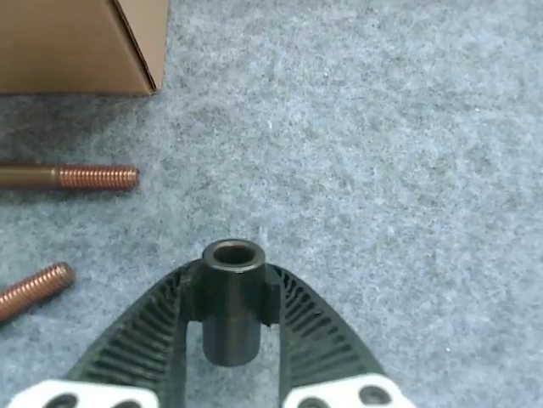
The straight-line distance between the surface at x=193, y=285 and the upright black sleeve located at x=231, y=297 is 1.2 centimeters.
Comparing the surface at x=317, y=20 and the upright black sleeve located at x=231, y=297, the more distant object is the surface at x=317, y=20.
Of the surface at x=193, y=285 and the surface at x=428, y=22, the camera is closer to the surface at x=193, y=285.
Relative to the camera, the surface at x=104, y=109 sits at a depth of 15.5 centimeters.
From the viewpoint, the surface at x=316, y=252 is farther than the surface at x=181, y=325 by approximately 4.4 centimeters.
The camera is separated from the surface at x=215, y=57 by 16.2 centimeters.
